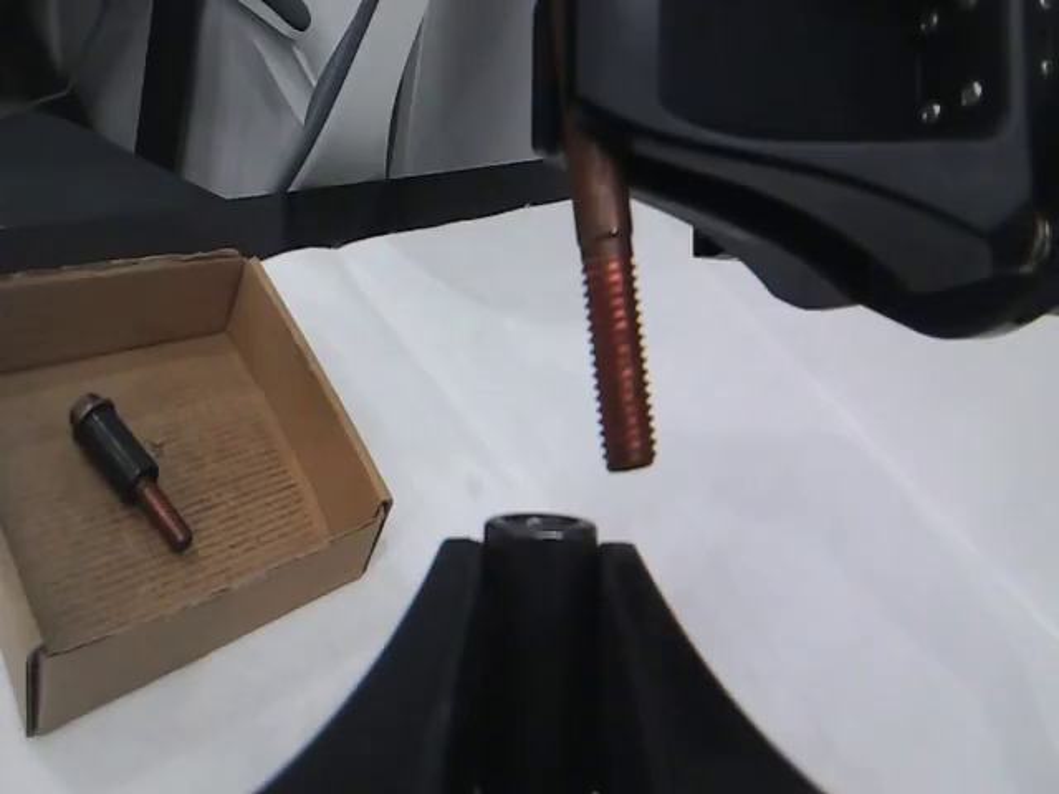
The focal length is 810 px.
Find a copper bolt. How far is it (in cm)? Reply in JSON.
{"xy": [614, 356], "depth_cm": 12.4}
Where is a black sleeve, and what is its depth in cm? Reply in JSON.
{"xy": [541, 531], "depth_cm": 10.4}
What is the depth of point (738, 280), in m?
0.674
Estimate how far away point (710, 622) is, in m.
0.429
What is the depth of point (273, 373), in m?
0.413
